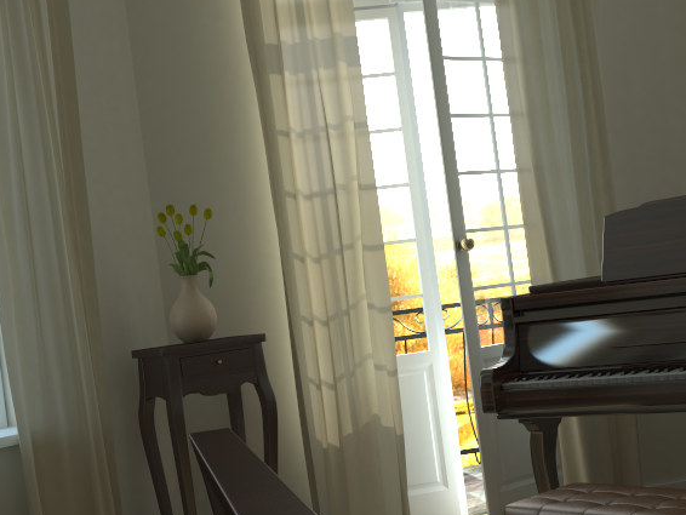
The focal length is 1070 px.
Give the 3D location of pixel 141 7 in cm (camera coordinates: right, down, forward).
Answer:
(-96, -118, 509)

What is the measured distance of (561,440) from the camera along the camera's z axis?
17.0 feet

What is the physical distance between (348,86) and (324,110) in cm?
20

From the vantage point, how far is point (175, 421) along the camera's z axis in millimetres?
4421

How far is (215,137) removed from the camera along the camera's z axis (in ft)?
16.8

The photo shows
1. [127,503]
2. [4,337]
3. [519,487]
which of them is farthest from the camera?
[519,487]

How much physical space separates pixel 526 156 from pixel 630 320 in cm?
156

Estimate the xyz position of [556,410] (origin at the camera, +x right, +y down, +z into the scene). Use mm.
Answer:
(745, 534, 3775)

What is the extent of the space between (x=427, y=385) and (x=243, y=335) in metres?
1.07

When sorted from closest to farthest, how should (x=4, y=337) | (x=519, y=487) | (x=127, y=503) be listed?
(x=4, y=337)
(x=127, y=503)
(x=519, y=487)

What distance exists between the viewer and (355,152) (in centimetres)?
510

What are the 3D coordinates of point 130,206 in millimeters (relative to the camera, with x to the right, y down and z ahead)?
(-981, -235, 4925)

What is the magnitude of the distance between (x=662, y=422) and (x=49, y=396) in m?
3.06

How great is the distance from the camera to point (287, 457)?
509 centimetres

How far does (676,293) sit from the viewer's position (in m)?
3.79

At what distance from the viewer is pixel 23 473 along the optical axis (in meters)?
4.23

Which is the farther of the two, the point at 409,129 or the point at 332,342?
the point at 409,129

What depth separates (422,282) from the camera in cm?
559

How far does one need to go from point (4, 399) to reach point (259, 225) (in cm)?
143

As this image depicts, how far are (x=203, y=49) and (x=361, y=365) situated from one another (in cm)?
168

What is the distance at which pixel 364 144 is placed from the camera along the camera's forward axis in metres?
5.08

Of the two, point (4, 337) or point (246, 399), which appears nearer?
point (4, 337)
